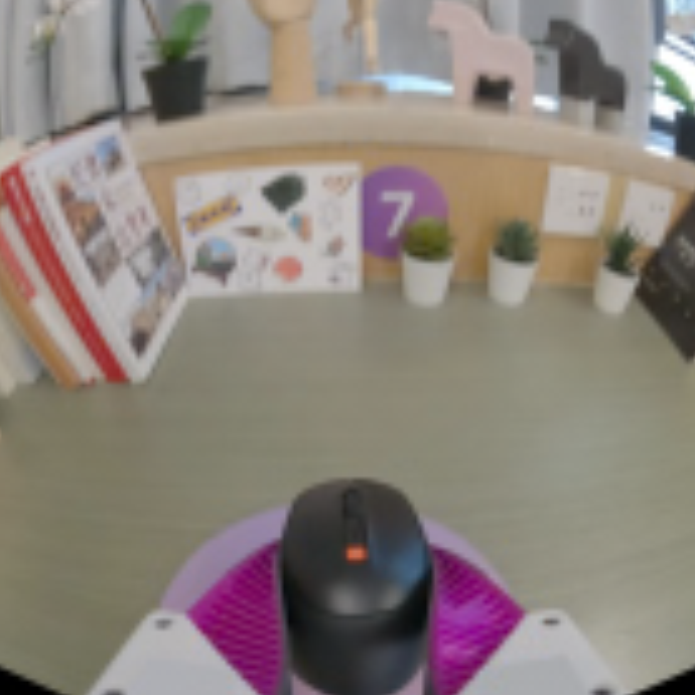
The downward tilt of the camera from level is 38 deg.
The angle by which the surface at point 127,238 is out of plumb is 13 deg.
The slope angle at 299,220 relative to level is 80 deg.
